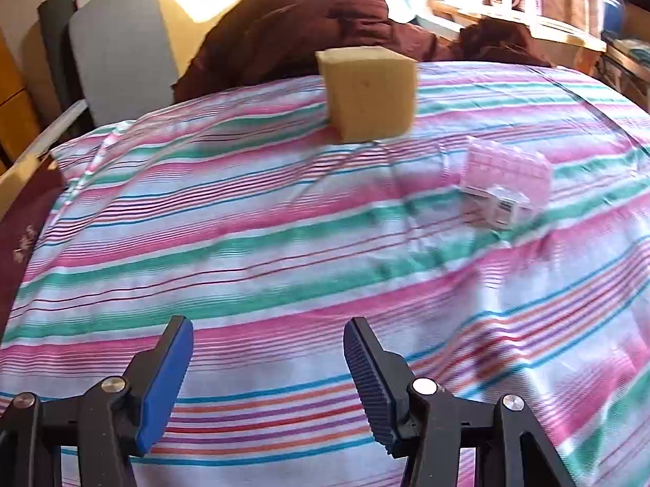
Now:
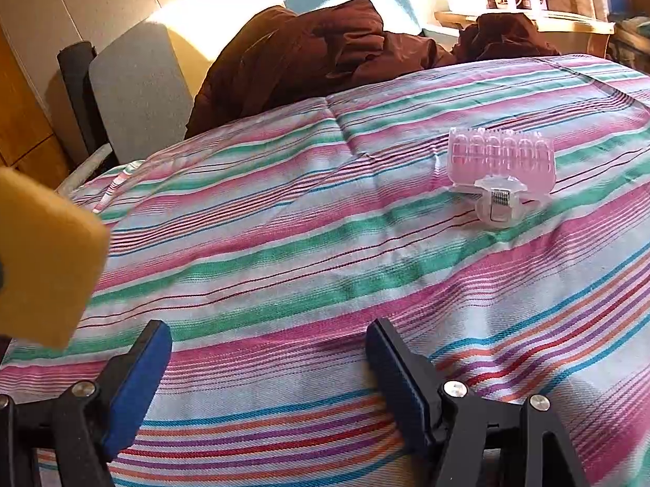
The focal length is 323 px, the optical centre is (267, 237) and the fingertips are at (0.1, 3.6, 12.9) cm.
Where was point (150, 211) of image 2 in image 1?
[159, 178]
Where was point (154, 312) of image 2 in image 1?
[190, 289]
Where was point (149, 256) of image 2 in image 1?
[168, 226]
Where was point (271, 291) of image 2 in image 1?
[312, 269]
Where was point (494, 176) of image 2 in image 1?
[504, 186]
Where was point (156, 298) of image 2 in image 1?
[191, 273]
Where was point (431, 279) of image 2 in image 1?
[451, 266]
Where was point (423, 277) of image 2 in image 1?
[445, 264]
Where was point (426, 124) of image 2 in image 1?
[431, 120]
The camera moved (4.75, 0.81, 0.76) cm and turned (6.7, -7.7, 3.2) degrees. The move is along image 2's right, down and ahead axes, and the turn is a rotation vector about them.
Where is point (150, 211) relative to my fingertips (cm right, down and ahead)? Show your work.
Same point in image 1: (159, 178)
Lens distortion: small
Without the rotation = (159, 178) rotated by (-6.7, 7.7, -3.2) degrees = (205, 222)
Parallax in x = 205 - 150 = 55 px
Pixels from centre = 205 - 267 = -62 px
Depth = (focal length * move right - pixels from centre * move ahead) / parallax = (323 * 4.75 - (-62) * 0.76) / 55 = (1534.25 - (-47.12)) / 55 = 1581.37 / 55 = 28.8 cm
Right of the camera: about -10.9 cm
Down from the camera: about -2.4 cm
Offset = (right, down, depth) - fingertips = (-10.9, -2.4, 28.8) - (0.1, 3.6, 12.9) = (-11.0, -6.0, 15.9) cm
Between the fingers? no
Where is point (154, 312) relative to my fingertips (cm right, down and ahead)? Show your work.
Same point in image 1: (190, 289)
Lens distortion: small
Without the rotation = (190, 289) rotated by (-6.7, 7.7, -3.2) degrees = (237, 330)
Parallax in x = 237 - 154 = 83 px
Pixels from centre = 237 - 267 = -30 px
Depth = (focal length * move right - pixels from centre * move ahead) / parallax = (323 * 4.75 - (-30) * 0.76) / 83 = (1534.25 - (-22.8)) / 83 = 1557.05 / 83 = 18.8 cm
Right of the camera: about -7.0 cm
Down from the camera: about 4.7 cm
Offset = (right, down, depth) - fingertips = (-7.0, 4.7, 18.8) - (0.1, 3.6, 12.9) = (-7.1, 1.1, 5.9) cm
Between the fingers? no
